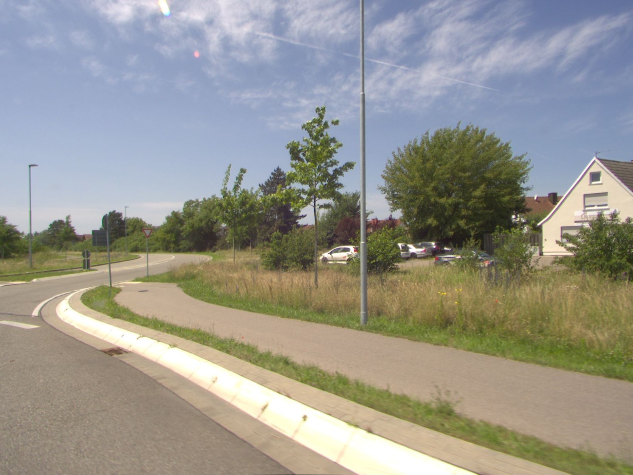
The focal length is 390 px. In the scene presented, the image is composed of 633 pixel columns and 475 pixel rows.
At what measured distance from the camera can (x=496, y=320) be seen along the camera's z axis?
6949mm

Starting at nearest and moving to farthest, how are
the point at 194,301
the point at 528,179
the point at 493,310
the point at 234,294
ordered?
the point at 493,310
the point at 194,301
the point at 234,294
the point at 528,179

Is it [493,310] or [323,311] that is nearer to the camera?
[493,310]

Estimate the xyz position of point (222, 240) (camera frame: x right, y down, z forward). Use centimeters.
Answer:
(-1877, 67, 7680)

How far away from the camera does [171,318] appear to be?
8.78m

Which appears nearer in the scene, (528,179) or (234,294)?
(234,294)

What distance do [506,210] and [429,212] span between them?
7.84m

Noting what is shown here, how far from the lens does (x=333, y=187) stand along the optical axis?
12949 millimetres

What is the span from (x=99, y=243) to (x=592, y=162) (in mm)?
77413

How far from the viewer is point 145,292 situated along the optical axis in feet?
47.6

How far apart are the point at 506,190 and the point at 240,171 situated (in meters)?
27.9

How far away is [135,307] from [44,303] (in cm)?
314

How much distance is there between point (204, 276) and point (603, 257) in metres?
15.3

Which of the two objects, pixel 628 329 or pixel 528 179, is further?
pixel 528 179

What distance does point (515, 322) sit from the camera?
21.7 ft

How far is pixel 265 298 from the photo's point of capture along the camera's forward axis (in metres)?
11.2

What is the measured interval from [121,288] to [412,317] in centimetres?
1215

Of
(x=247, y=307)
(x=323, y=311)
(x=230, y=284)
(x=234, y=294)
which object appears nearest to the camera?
(x=323, y=311)

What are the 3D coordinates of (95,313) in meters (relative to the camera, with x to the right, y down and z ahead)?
(-4.84, 1.59, 8.22)

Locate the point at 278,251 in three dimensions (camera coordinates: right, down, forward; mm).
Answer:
(-2033, 690, 20470)

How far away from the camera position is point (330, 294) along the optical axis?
432 inches

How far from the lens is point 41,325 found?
7.57 m

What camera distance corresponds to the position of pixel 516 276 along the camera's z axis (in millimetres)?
10952
